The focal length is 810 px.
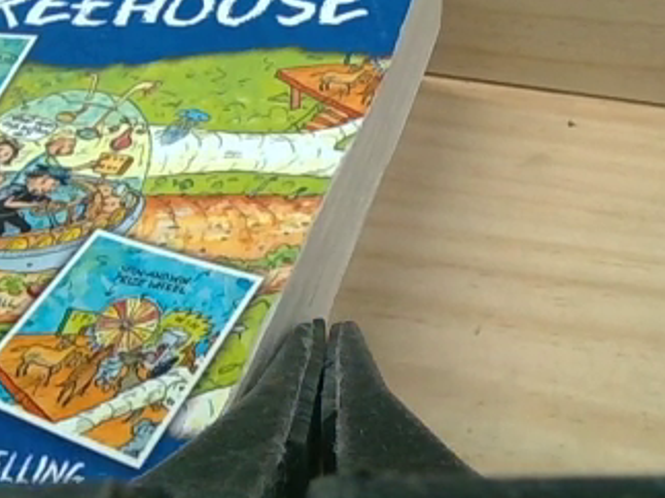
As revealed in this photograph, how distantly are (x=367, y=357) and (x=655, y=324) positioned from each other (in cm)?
10.1

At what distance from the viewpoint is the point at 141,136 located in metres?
0.169

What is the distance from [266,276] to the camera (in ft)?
0.467

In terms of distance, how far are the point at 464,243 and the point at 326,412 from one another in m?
0.118

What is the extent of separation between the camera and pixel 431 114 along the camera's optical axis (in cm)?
24.1

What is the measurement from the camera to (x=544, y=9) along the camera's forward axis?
0.225 m

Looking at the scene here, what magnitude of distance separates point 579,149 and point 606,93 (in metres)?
0.024

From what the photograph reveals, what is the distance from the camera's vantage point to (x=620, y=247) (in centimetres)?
20.7

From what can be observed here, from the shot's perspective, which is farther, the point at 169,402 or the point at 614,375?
the point at 614,375

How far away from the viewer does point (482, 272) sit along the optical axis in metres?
0.205

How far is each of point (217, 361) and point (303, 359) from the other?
0.058ft

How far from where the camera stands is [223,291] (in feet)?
0.463

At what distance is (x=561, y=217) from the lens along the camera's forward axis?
215 millimetres

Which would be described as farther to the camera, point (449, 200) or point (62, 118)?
point (449, 200)

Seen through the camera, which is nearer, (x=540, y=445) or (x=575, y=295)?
(x=540, y=445)

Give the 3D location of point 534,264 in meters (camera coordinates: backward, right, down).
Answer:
(-0.206, 0.052, 0.004)

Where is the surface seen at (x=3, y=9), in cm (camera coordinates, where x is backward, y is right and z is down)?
(-20.1, -8.2, -6.0)

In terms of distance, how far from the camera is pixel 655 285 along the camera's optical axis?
19.9 cm

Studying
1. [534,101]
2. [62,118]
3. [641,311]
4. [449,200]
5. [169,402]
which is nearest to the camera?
[169,402]

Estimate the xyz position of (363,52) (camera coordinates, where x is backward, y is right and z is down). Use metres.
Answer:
(-0.178, 0.007, -0.044)

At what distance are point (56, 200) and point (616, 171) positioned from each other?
0.149 m

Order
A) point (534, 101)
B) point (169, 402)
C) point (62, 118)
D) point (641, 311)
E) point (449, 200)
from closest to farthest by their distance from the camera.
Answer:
1. point (169, 402)
2. point (62, 118)
3. point (641, 311)
4. point (449, 200)
5. point (534, 101)

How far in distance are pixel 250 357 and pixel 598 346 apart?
0.096 metres
